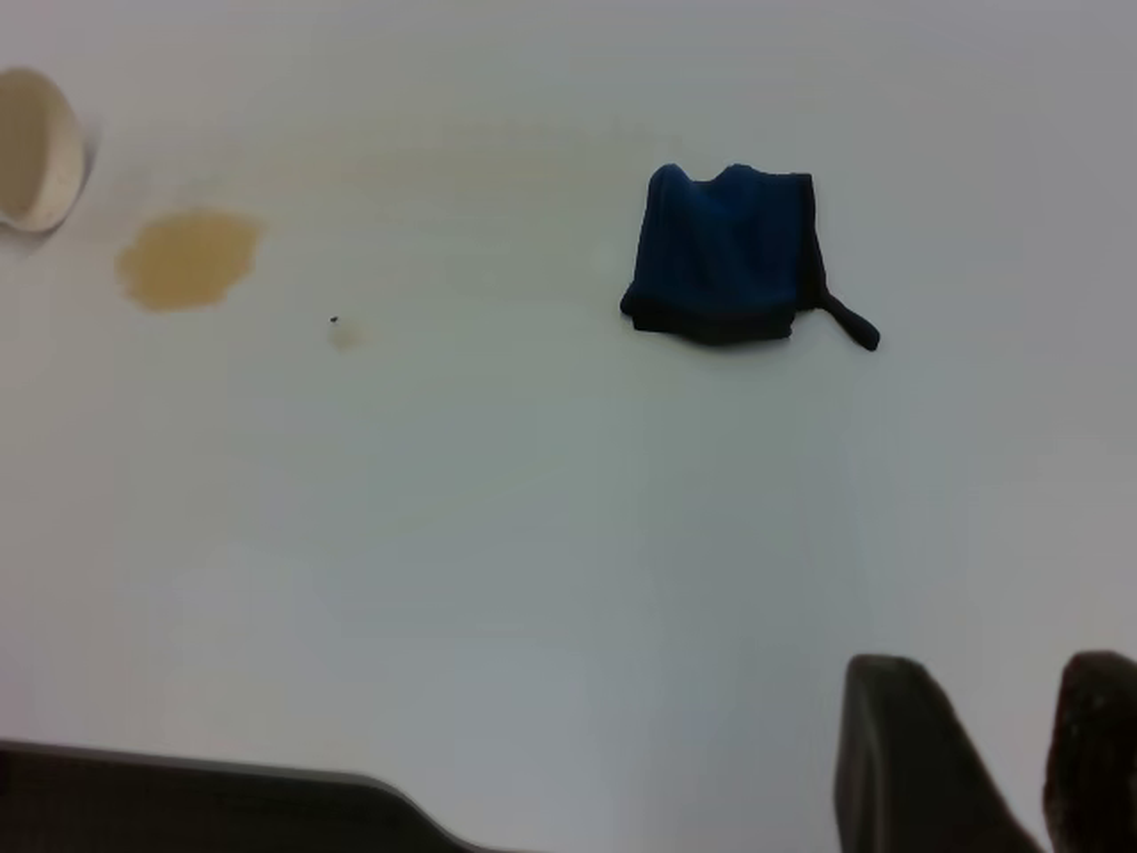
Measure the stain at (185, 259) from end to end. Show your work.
Actual size ≈ 7.6 cm
Opposite edges: (120, 273), (254, 246)
Size in pixels = √((254 − 120)² + (273 − 246)²) = 137 px
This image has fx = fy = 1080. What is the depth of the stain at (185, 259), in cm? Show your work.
Distance = focal length × actual size / size in pixels = 1080 × 7.6 / 137 = 59.9 cm
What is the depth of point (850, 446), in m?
0.54
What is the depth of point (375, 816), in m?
0.45
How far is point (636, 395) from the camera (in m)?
0.56
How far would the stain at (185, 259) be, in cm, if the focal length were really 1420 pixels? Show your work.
Distance = focal length × actual size / size in pixels = 1420 × 7.6 / 137 = 78.8 cm
